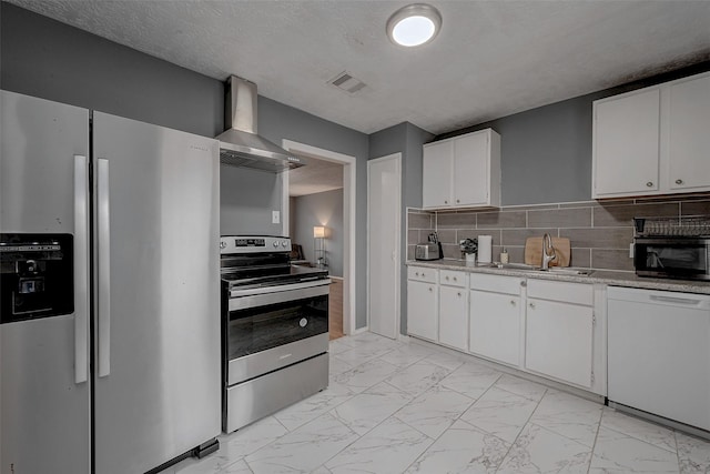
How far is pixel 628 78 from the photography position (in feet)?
7.98

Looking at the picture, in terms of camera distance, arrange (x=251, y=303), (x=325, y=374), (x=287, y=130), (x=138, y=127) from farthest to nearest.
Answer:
(x=287, y=130)
(x=325, y=374)
(x=251, y=303)
(x=138, y=127)

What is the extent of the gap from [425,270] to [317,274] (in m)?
1.43

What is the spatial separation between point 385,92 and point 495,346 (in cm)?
246

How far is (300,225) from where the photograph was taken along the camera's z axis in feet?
31.7

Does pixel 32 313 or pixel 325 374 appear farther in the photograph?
pixel 325 374

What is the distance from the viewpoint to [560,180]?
2.92 meters

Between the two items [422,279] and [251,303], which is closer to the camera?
[251,303]

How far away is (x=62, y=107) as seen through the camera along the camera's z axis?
4.06 ft

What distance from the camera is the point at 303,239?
9508 mm

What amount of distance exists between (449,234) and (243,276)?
259 centimetres

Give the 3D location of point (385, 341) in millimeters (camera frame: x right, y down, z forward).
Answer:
(348, 1191, 3496)

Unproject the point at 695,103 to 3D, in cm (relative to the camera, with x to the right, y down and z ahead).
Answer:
(231, -90, 208)

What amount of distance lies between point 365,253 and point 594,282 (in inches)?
89.3

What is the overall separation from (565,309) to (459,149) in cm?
185

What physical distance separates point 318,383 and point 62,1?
9.25 ft

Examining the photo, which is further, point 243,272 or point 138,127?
point 243,272

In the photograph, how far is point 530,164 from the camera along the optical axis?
311 cm

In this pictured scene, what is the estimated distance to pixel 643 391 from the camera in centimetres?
198

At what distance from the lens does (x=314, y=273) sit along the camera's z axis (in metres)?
2.27

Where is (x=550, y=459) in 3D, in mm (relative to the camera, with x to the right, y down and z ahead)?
(1055, 1195, 1649)

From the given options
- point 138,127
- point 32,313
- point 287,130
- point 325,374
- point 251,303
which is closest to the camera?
point 32,313

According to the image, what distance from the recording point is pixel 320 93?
2768 mm
